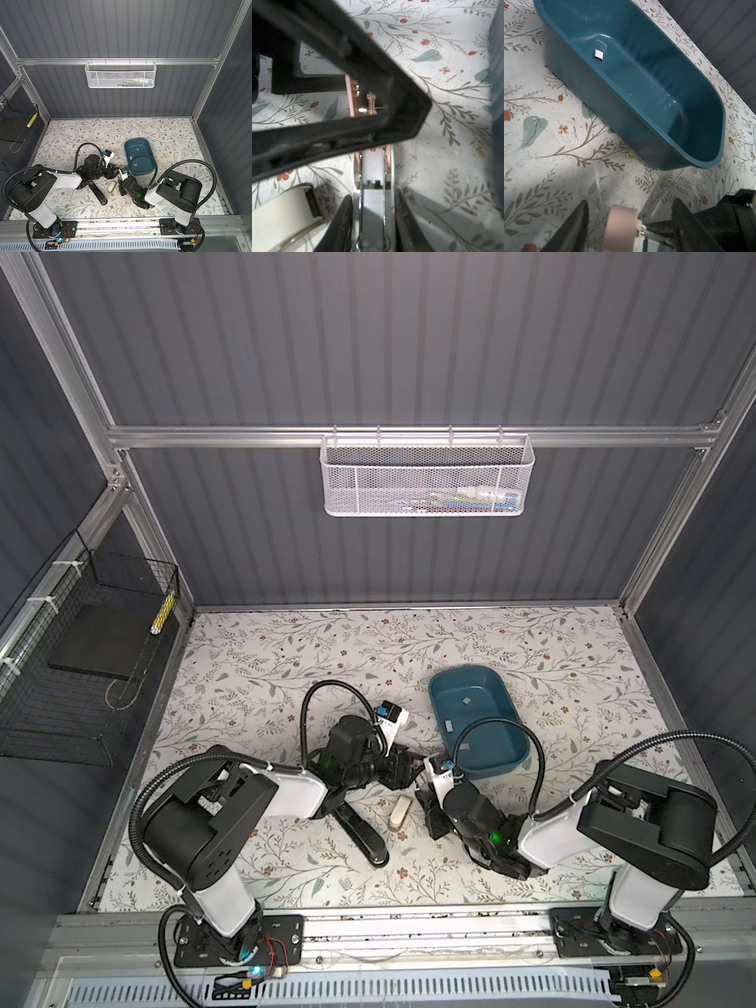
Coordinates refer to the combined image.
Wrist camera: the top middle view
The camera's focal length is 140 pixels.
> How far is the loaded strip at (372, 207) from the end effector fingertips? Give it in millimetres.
11
